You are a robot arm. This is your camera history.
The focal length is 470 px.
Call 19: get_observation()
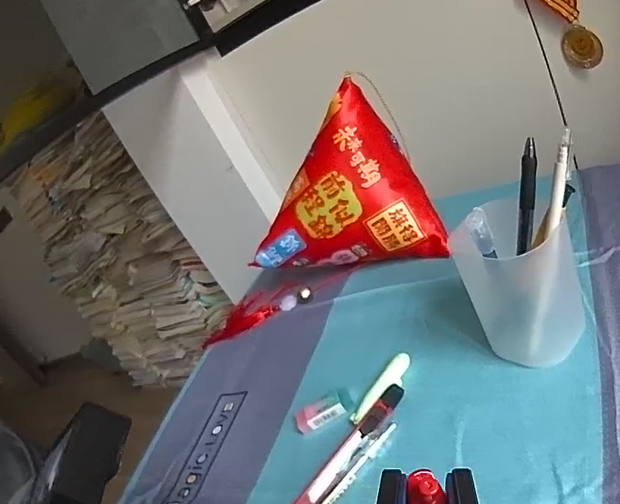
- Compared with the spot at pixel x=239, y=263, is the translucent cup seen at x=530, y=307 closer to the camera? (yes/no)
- yes
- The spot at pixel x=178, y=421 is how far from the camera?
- 46 cm
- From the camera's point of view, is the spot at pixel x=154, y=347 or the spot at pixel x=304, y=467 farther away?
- the spot at pixel x=154, y=347
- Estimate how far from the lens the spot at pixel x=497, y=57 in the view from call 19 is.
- 62 cm
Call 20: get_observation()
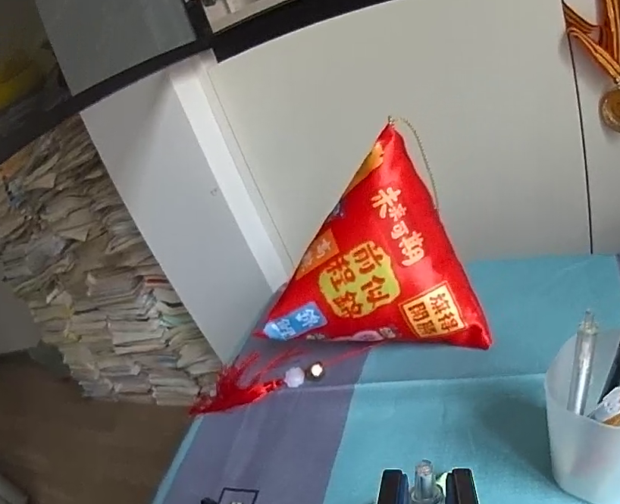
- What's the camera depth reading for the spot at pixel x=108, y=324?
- 130 cm
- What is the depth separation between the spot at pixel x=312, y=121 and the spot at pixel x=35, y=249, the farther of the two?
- 54 cm
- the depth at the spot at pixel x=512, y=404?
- 32 cm
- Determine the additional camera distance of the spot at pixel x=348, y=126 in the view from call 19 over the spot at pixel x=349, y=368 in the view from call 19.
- 7 cm
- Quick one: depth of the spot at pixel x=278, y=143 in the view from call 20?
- 75 cm
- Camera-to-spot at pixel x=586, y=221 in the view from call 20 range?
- 62 cm
